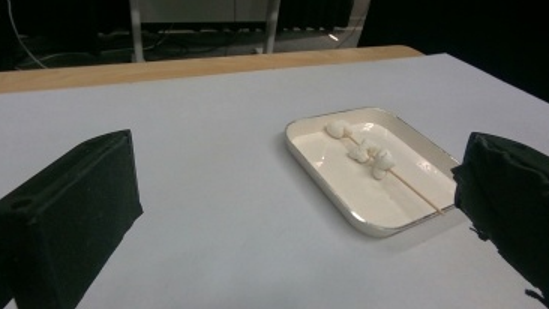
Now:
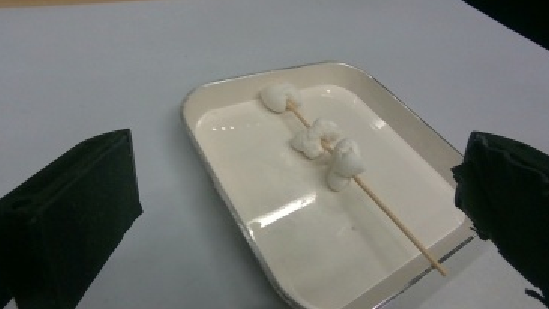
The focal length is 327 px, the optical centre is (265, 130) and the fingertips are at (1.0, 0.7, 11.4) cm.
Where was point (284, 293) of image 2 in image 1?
[358, 220]
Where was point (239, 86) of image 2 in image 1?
[314, 121]
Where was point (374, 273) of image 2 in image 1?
[402, 221]
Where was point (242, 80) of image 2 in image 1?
[315, 118]
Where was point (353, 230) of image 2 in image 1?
[390, 200]
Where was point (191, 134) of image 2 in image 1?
[293, 147]
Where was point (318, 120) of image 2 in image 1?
[364, 140]
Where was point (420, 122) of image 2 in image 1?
[431, 144]
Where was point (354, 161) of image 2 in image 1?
[388, 159]
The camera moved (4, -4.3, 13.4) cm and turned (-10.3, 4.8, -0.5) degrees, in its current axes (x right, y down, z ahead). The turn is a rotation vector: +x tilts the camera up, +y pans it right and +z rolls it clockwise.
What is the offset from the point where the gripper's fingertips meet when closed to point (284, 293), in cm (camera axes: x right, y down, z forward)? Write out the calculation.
Same point in image 1: (358, 220)
Lens distortion: small
With the camera's turn undone = (358, 220) rotated by (10.3, -4.8, 0.5) degrees = (326, 159)
Parallax in y = 159 - 293 = -134 px
Pixels from centre = 159 - 130 = 29 px
Depth = (focal length * move down - pixels from centre * move ahead) / parallax = (327 * (-4.3) - 29 * 13.4) / (-134) = (-1406.1 - 388.6) / (-134) = -1794.7 / (-134) = 13.4 cm
Right of the camera = (x - centre x) * depth / focal length = (284 - 265) * 13.4 / 327 = 0.8 cm
Down from the camera = (y - centre y) * depth / focal length = (293 - 130) * 13.4 / 327 = 6.7 cm
From the fingertips = (right, down, depth) - fingertips = (0.8, 6.7, 13.4) - (1.0, 0.7, 11.4) = (-0.2, 6.0, 2.0) cm
Would closing now pinch that exact spot? no
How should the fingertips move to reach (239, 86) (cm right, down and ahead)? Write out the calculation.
Same point in image 1: (314, 121)
Lens distortion: small
With the camera's turn undone = (314, 121) rotated by (10.3, -4.8, 0.5) degrees = (287, 62)
Parallax in x = 287 - 239 = 48 px
Pixels from centre = 287 - 265 = 22 px
Depth = (focal length * move right - pixels from centre * move ahead) / parallax = (327 * 4 - 22 * 13.4) / 48 = (1308 - 294.8) / 48 = 1013.2 / 48 = 21.1 cm
Right of the camera = (x - centre x) * depth / focal length = (239 - 265) * 21.1 / 327 = -1.7 cm
Down from the camera = (y - centre y) * depth / focal length = (86 - 130) * 21.1 / 327 = -2.8 cm
From the fingertips = (right, down, depth) - fingertips = (-1.7, -2.8, 21.1) - (1.0, 0.7, 11.4) = (-2.7, -3.5, 9.7) cm
Would closing now pinch that exact spot? no
